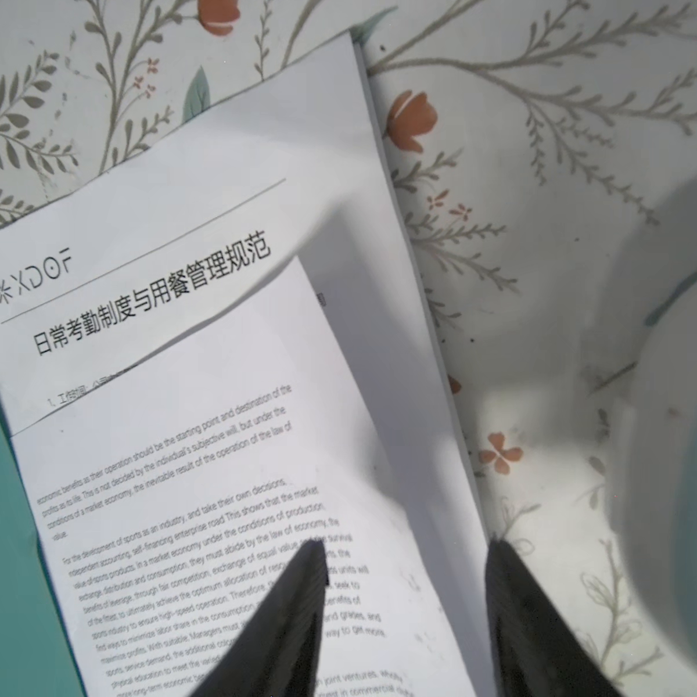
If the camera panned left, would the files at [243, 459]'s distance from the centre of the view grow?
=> no
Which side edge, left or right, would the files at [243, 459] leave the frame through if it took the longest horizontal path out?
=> right
